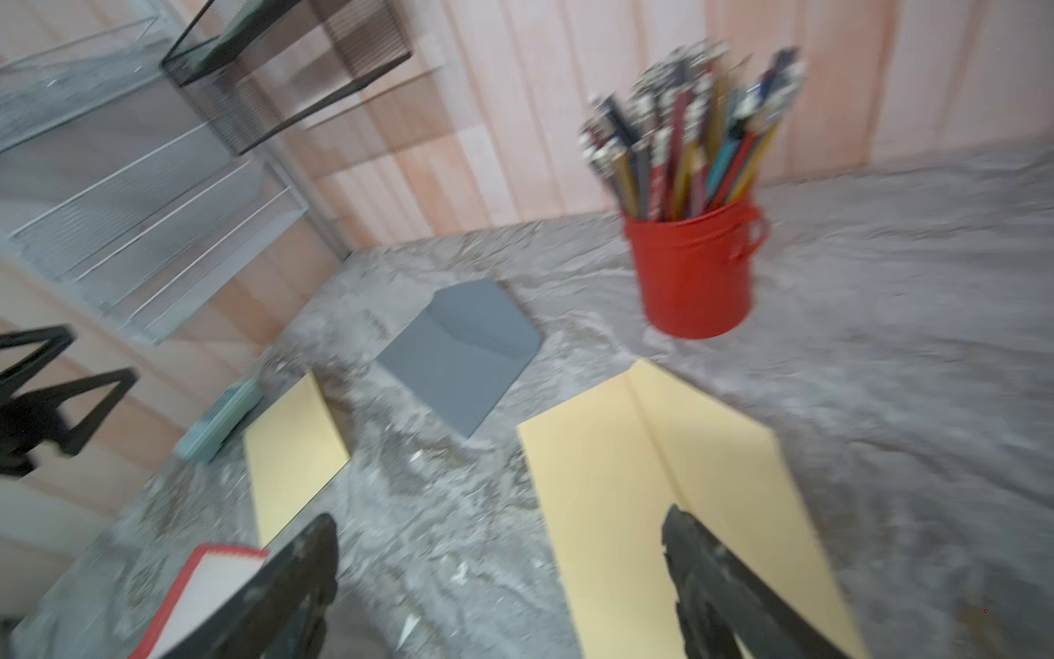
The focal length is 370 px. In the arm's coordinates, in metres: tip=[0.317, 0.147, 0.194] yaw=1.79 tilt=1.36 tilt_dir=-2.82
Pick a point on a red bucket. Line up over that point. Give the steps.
Red bucket: at (693, 255)
Where the gripper would land: below the image
Gap right in the image ≈ 0.107 m
Gap up in the image ≈ 0.197 m
Image right, in the arm's axes = (cos(yaw), sin(yaw)) = (cos(1.79), sin(1.79)) = (-0.217, 0.976)
Image up, in the arm's axes = (-sin(yaw), cos(yaw)) = (-0.976, -0.217)
Move = gap right × image right + gap up × image up = 0.107 × (-0.217, 0.976) + 0.197 × (-0.976, -0.217) = (-0.215, 0.062) m
Target = tip + move = (0.317, 0.147) + (-0.215, 0.062) = (0.102, 0.209) m
Length of the move = √((-0.215)² + 0.062²) = 0.224 m
Lined up to begin with (within 0.02 m)? 0.224 ≥ 0.02, so no
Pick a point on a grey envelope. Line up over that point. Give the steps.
Grey envelope: at (470, 341)
Where the gripper would land: below the image
Gap right in the image ≈ -0.133 m
Gap up in the image ≈ 0.302 m
Image right, in the arm's axes = (cos(yaw), sin(yaw)) = (cos(1.79), sin(1.79)) = (-0.217, 0.976)
Image up, in the arm's axes = (-sin(yaw), cos(yaw)) = (-0.976, -0.217)
Move = gap right × image right + gap up × image up = -0.133 × (-0.217, 0.976) + 0.302 × (-0.976, -0.217) = (-0.266, -0.195) m
Target = tip + move = (0.317, 0.147) + (-0.266, -0.195) = (0.051, -0.048) m
Length of the move = √((-0.266)² + (-0.195)²) = 0.330 m
Lined up to begin with (within 0.02 m)? 0.330 ≥ 0.02, so no
